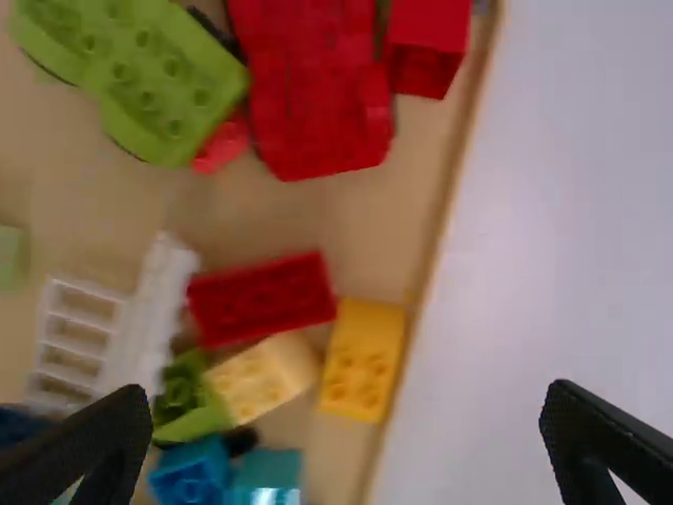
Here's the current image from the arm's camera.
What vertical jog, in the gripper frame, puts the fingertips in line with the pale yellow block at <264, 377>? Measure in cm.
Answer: Move the gripper 6 cm down.
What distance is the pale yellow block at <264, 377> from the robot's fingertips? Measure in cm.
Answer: My estimate: 11 cm.
